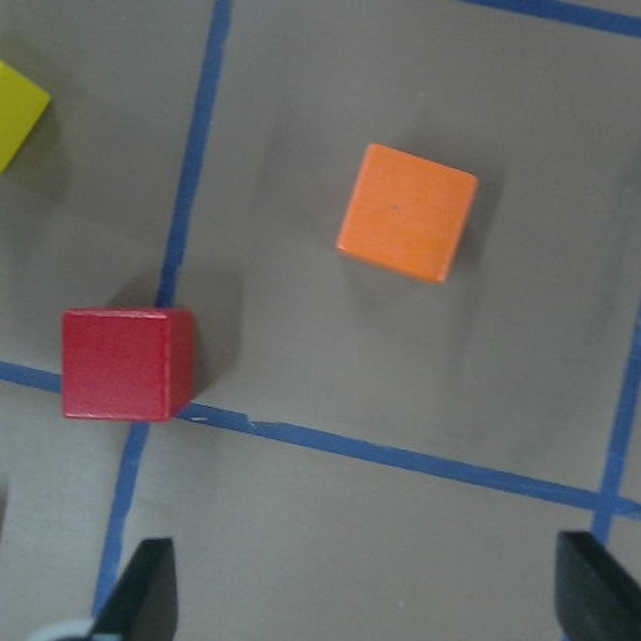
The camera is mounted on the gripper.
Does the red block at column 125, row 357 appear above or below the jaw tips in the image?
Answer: In the image, the red block at column 125, row 357 is above the jaw tips.
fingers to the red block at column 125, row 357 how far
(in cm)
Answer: The fingertips are 16 centimetres from the red block at column 125, row 357.
